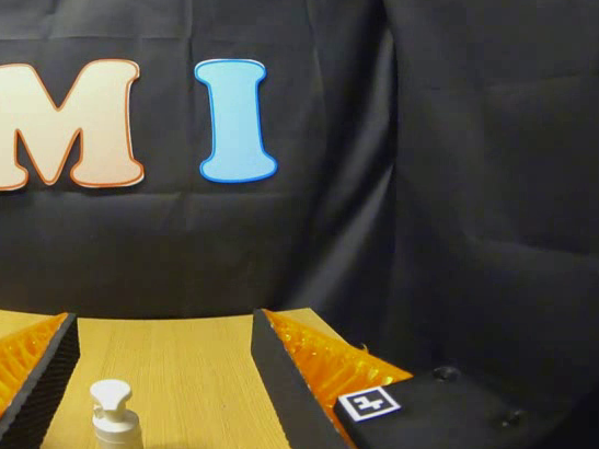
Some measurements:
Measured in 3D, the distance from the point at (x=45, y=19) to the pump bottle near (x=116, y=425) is 93.0 cm.
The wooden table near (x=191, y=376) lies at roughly 55.0 cm from the camera.
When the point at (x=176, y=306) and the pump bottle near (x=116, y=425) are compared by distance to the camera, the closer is the pump bottle near (x=116, y=425).
